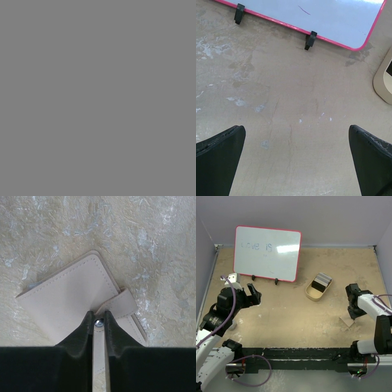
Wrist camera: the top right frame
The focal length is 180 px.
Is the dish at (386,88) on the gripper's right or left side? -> Measured against the claw, the dish at (386,88) lies right.
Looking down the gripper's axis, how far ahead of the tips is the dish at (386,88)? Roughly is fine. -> The forward distance from the fingertips along the gripper's axis to the dish at (386,88) is 22 cm.
